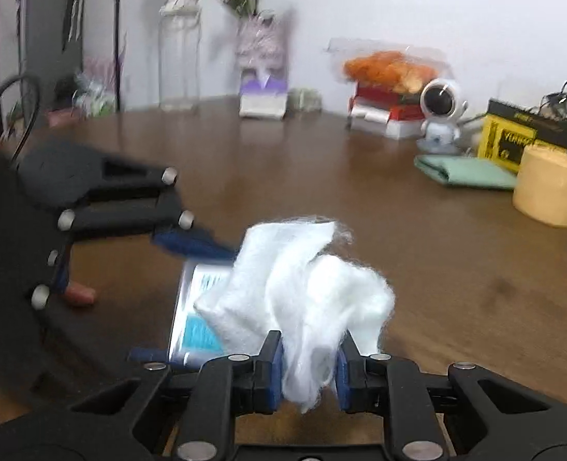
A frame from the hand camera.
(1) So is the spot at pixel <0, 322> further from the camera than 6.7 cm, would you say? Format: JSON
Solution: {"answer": true}
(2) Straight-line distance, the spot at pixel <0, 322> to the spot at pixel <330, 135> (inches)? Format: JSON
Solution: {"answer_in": 25.1}
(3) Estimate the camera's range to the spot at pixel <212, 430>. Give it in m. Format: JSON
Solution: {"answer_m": 0.061}
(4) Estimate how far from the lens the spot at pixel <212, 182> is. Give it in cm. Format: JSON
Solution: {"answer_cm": 44.9}
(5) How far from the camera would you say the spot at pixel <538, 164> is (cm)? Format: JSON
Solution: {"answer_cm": 38.0}
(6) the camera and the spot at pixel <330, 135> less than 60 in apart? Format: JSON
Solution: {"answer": true}
